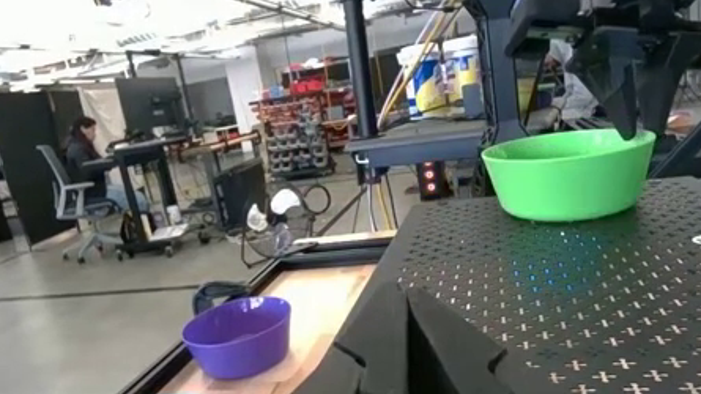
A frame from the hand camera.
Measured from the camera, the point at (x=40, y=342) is 105 inches away.
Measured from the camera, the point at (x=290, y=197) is 120 inches away.
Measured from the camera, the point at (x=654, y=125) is 15 inches away.
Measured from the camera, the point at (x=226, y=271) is 122 inches away.
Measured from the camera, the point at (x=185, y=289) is 117 inches away.
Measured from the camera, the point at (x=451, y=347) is 3 inches away.
